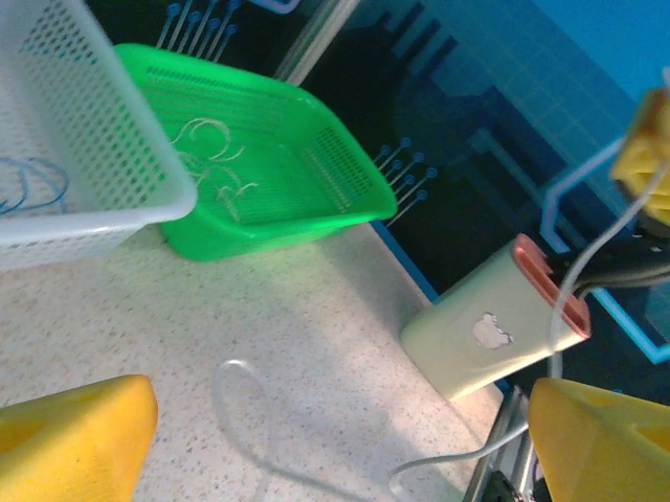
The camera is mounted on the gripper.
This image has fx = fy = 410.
<question>Which way is the white basket near x=80, y=131, left or right of the gripper jaws?</question>
<answer>left</answer>
<question>fingertips to the white basket near x=80, y=131, forward component along the tool axis only (centimetres)? Roughly is fine. Number only.</question>
<answer>33</answer>
